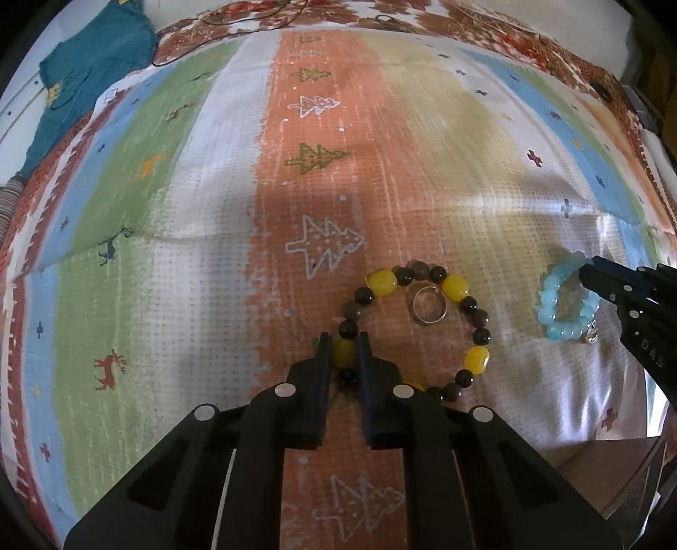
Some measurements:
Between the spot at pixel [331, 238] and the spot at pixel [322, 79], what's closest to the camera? the spot at pixel [331, 238]
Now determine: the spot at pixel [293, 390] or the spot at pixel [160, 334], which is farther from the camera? the spot at pixel [160, 334]
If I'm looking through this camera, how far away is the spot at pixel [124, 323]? 108 mm
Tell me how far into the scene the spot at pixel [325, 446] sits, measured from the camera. 96 mm
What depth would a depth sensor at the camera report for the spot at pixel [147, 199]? 140 mm
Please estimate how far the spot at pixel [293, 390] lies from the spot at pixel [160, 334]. 88 mm
